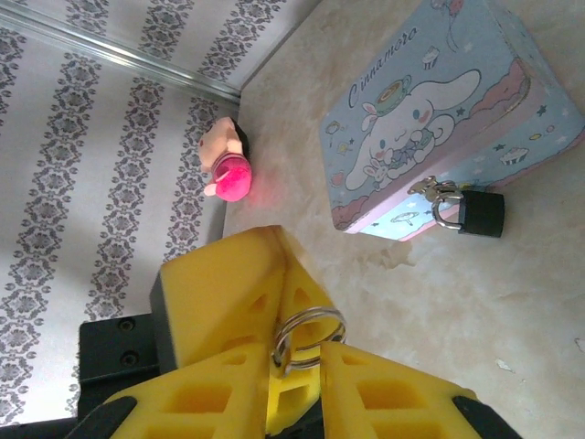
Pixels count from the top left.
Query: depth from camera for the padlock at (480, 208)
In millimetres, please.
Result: 252 mm
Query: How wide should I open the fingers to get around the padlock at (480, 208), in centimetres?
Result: 3.1 cm
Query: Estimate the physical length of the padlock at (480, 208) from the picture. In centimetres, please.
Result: 5.1 cm
